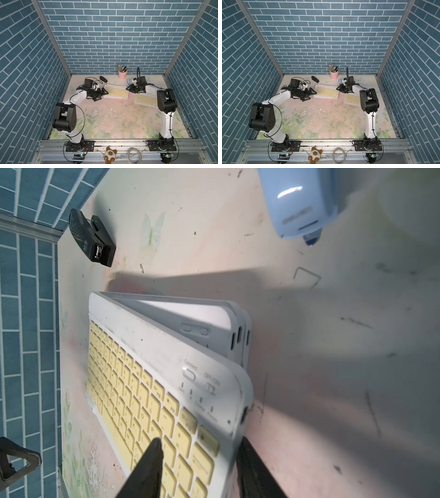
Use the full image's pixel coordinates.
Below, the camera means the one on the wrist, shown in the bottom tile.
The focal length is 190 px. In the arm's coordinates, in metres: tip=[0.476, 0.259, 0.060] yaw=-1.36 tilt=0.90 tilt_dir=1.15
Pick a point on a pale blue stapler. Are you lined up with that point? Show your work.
Pale blue stapler: at (296, 202)
Going straight down, the gripper lands at: (195, 444)
Gap right in the picture ~ 0.044 m
Gap up in the picture ~ 0.101 m
Picture right, in the arm's axes = (cos(yaw), sin(yaw)) = (cos(-1.36), sin(-1.36)) = (0.209, -0.978)
Picture up, in the arm's axes = (-sin(yaw), cos(yaw)) = (0.978, 0.209)
Move = gap right * picture right + gap up * picture up = 0.044 * (0.209, -0.978) + 0.101 * (0.978, 0.209) = (0.108, -0.022) m
New position = tip + move = (0.476, 0.259) + (0.108, -0.022) = (0.584, 0.237) m
Length of the move = sqrt(0.108**2 + (-0.022)**2) = 0.110 m
Lined up (within 0.02 m)? 0.110 >= 0.02, so no
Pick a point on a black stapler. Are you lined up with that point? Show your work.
Black stapler: at (92, 238)
Going straight down, the gripper lands at: (195, 444)
Gap right in the picture ~ -0.205 m
Gap up in the picture ~ 0.178 m
Picture right, in the arm's axes = (cos(yaw), sin(yaw)) = (cos(-1.36), sin(-1.36)) = (0.209, -0.978)
Picture up, in the arm's axes = (-sin(yaw), cos(yaw)) = (0.978, 0.209)
Move = gap right * picture right + gap up * picture up = -0.205 * (0.209, -0.978) + 0.178 * (0.978, 0.209) = (0.131, 0.238) m
New position = tip + move = (0.476, 0.259) + (0.131, 0.238) = (0.607, 0.497) m
Length of the move = sqrt(0.131**2 + 0.238**2) = 0.272 m
Lined up (within 0.02 m)? 0.272 >= 0.02, so no
